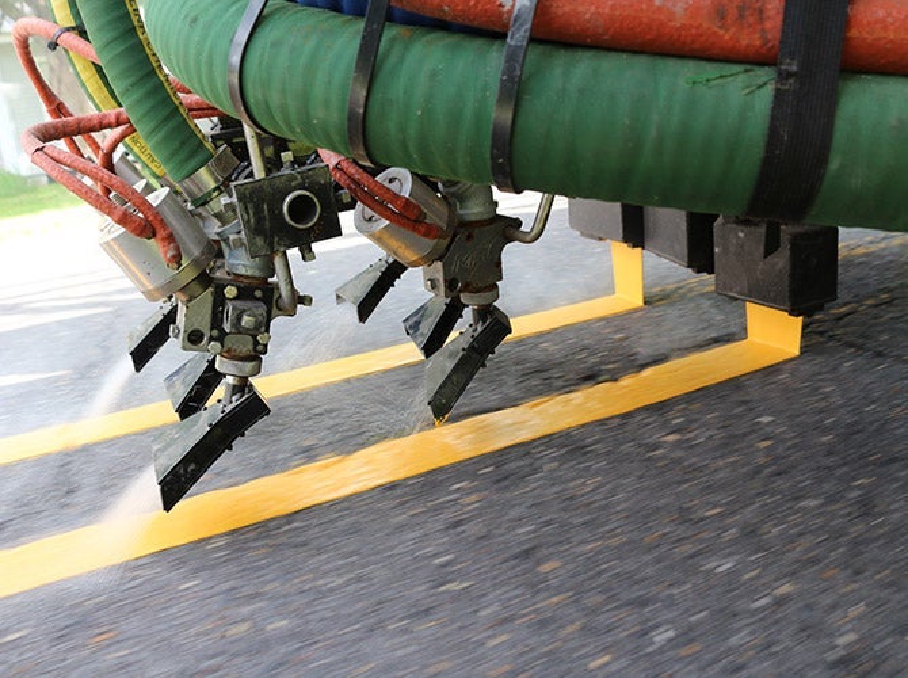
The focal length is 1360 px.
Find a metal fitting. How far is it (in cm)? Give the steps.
Location: (151, 259)
Endpoints: (102, 227), (205, 270)
Size in the image = √((205 - 102)² + (270 - 227)²) = 112 px
Actual size ≈ 13.4 cm
Distance = focal length × actual size / size in the image = 1360 × 13.4 / 112 = 162.7 cm
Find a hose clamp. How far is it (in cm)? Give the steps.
Location: (209, 176)
Endpoints: (187, 197), (232, 153)
Size in the image = √((232 - 187)² + (197 - 153)²) = 63 px
Actual size ≈ 7.5 cm
Distance = focal length × actual size / size in the image = 1360 × 7.5 / 63 = 161.9 cm
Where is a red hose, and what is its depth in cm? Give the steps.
Location: (38, 77)
Endpoints: (31, 16), (83, 156)
Size in the image = √((83 - 31)² + (156 - 16)²) = 149 px
Actual size ≈ 19.3 cm
Distance = focal length × actual size / size in the image = 1360 × 19.3 / 149 = 176.2 cm
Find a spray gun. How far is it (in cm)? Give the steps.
Location: (221, 294)
Endpoints: (164, 506), (256, 140)
Size in the image = √((256 - 164)² + (506 - 140)²) = 377 px
Actual size ≈ 45.8 cm
Distance = focal length × actual size / size in the image = 1360 × 45.8 / 377 = 165.2 cm
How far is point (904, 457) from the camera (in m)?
1.62
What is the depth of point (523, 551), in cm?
150.8
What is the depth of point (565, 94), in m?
1.21
